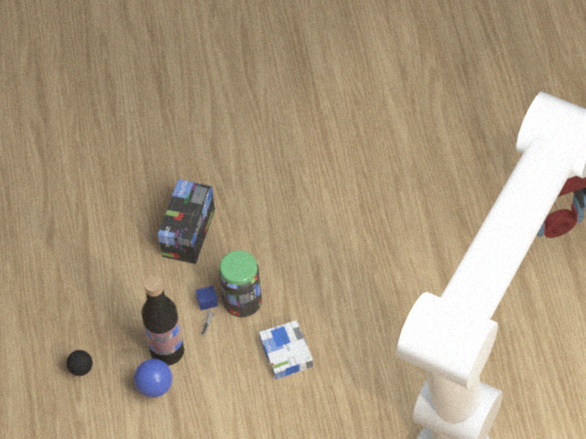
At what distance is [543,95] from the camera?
2.693 m

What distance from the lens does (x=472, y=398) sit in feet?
8.657

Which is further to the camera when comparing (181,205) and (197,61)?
(197,61)

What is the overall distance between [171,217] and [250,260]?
0.195 m

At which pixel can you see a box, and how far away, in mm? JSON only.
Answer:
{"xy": [187, 221], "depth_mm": 3128}

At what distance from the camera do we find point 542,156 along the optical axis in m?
2.631

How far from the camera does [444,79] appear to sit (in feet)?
11.080

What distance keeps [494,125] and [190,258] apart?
635 millimetres

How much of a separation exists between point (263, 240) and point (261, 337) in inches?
8.63

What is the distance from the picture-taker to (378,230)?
3197 mm

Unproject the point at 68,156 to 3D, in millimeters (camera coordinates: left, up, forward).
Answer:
(424, 118, 3313)

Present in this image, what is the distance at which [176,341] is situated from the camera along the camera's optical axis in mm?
3010

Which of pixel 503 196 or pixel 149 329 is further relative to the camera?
pixel 149 329

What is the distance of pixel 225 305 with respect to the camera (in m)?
3.099

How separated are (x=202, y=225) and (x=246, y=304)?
18.6cm

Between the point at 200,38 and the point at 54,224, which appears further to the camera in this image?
the point at 200,38

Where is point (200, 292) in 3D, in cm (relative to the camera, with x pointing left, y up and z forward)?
(16.4, -12.9, 310.9)

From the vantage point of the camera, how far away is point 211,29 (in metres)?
3.467
